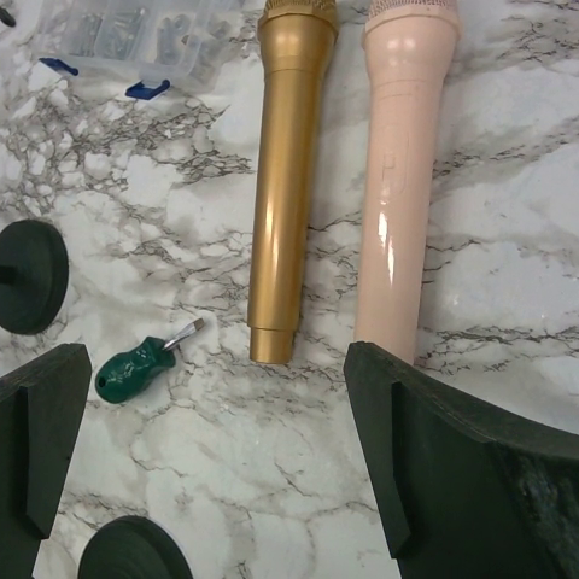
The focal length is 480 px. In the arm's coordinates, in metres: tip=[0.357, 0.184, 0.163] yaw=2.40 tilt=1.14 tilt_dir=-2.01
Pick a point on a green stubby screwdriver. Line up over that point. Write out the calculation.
Green stubby screwdriver: at (129, 373)
Where the gripper would land: (368, 363)
Gap right in the image ≈ -0.162 m
Gap up in the image ≈ -0.004 m
Image right, in the arm's axes = (cos(yaw), sin(yaw)) = (cos(2.40), sin(2.40)) = (-0.737, 0.675)
Image up, in the arm's axes = (-sin(yaw), cos(yaw)) = (-0.675, -0.737)
Move = gap right * image right + gap up * image up = -0.162 * (-0.737, 0.675) + (-0.004) * (-0.675, -0.737) = (0.122, -0.106) m
Target = tip + move = (0.357, 0.184) + (0.122, -0.106) = (0.479, 0.078) m
Distance to move = sqrt(0.122^2 + (-0.106)^2) = 0.162 m
Lined up to begin with (within 0.02 m)? 0.162 >= 0.02, so no
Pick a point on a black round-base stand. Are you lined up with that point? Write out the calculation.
Black round-base stand: at (129, 548)
Where the gripper would land: (368, 363)
Gap right in the image ≈ -0.178 m
Gap up in the image ≈ -0.126 m
Image right, in the arm's axes = (cos(yaw), sin(yaw)) = (cos(2.40), sin(2.40)) = (-0.737, 0.675)
Image up, in the arm's axes = (-sin(yaw), cos(yaw)) = (-0.675, -0.737)
Move = gap right * image right + gap up * image up = -0.178 * (-0.737, 0.675) + (-0.126) * (-0.675, -0.737) = (0.216, -0.027) m
Target = tip + move = (0.357, 0.184) + (0.216, -0.027) = (0.573, 0.157) m
Distance to move = sqrt(0.216^2 + (-0.027)^2) = 0.218 m
Lined up (within 0.02 m)? 0.218 >= 0.02, so no
